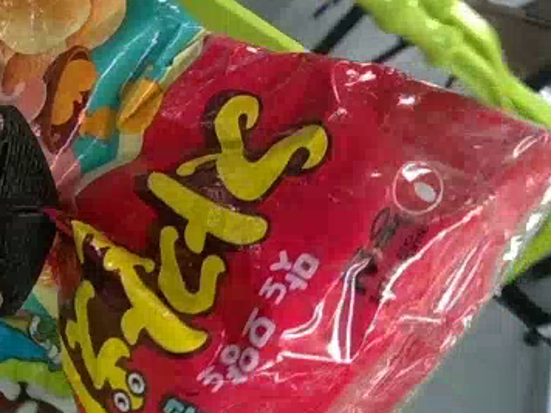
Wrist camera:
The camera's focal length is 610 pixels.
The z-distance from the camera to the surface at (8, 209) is 150 mm.
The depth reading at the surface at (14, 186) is 152 mm.
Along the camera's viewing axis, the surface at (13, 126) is 149 mm out.
